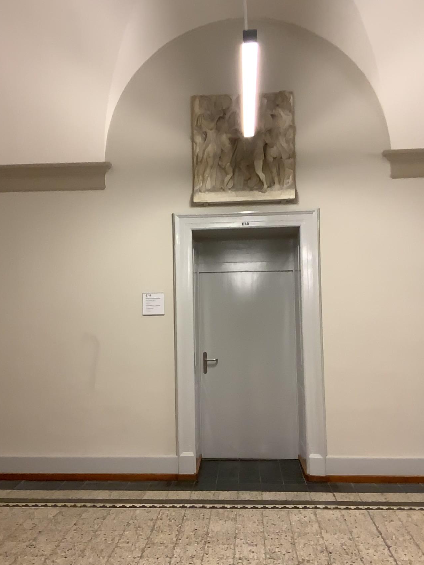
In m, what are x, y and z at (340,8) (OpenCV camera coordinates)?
(1.15, -2.46, 4.70)

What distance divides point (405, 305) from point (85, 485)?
332 cm

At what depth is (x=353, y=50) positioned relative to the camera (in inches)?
195

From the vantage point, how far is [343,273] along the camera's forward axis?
4.96 m

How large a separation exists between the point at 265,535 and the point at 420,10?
4.35 m

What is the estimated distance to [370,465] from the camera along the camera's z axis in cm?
482

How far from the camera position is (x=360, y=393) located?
4.90 m

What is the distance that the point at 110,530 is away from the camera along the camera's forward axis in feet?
12.5

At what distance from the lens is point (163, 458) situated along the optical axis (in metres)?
4.95

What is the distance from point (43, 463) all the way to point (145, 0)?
4.31m

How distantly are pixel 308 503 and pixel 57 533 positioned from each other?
6.21ft

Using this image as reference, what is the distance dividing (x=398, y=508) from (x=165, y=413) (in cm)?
213

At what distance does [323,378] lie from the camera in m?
4.93

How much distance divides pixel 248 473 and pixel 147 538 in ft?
5.15

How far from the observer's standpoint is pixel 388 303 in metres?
4.92

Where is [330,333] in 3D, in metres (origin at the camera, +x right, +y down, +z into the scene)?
(1.10, 0.47, 4.94)

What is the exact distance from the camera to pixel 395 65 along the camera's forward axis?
4.75 m

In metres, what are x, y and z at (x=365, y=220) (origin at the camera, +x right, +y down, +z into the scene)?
(1.44, -0.58, 4.96)
